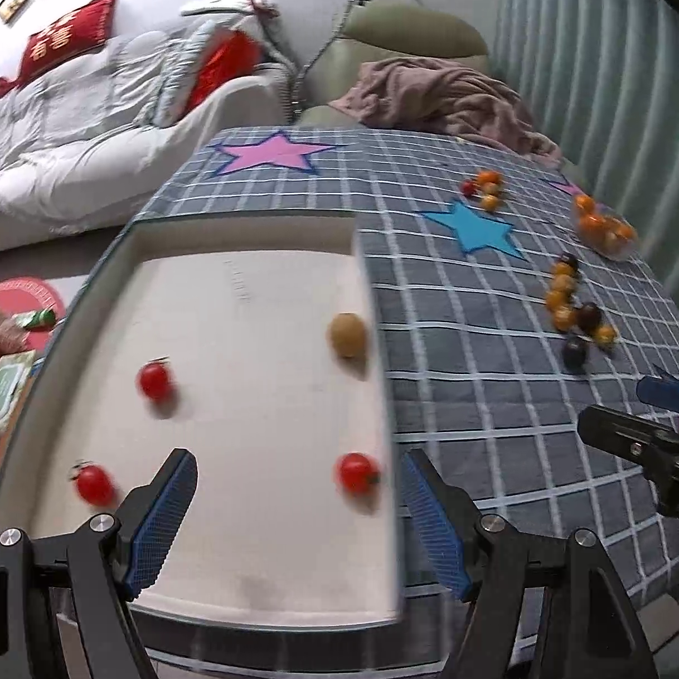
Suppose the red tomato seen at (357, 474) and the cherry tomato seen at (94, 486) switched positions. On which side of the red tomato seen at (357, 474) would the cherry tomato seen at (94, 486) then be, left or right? right
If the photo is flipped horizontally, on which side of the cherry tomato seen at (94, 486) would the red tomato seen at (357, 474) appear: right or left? left
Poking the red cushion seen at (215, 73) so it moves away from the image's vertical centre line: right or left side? right
